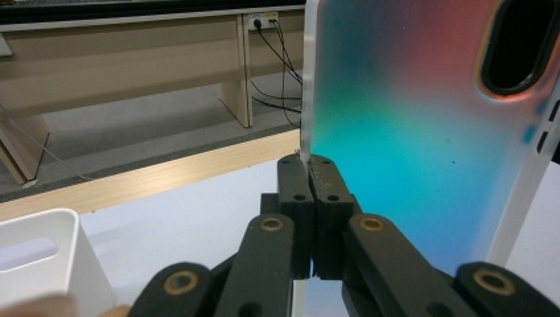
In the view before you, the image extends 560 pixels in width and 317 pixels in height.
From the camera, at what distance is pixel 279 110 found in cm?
209.1

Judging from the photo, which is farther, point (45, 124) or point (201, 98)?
point (201, 98)

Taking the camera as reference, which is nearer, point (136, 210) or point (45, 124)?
point (136, 210)

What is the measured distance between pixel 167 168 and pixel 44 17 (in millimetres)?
817

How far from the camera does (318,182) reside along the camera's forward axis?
0.289 feet

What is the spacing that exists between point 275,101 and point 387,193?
2133mm

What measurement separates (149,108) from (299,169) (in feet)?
7.595

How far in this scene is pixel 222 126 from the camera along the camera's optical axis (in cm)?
194.5

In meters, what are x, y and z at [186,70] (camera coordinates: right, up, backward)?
(-0.519, 0.494, -1.603)

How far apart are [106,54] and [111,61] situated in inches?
1.44

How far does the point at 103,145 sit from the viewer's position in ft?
5.665

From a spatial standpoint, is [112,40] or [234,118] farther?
[234,118]

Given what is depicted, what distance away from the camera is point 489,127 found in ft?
0.405

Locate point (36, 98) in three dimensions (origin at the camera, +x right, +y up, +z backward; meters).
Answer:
(-1.132, 0.281, -1.323)

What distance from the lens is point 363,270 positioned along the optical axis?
0.061 metres

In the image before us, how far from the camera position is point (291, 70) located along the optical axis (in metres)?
1.842

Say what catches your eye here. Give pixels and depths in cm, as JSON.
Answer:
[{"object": "case", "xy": [410, 132], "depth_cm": 12.5}]

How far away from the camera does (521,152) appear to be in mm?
129
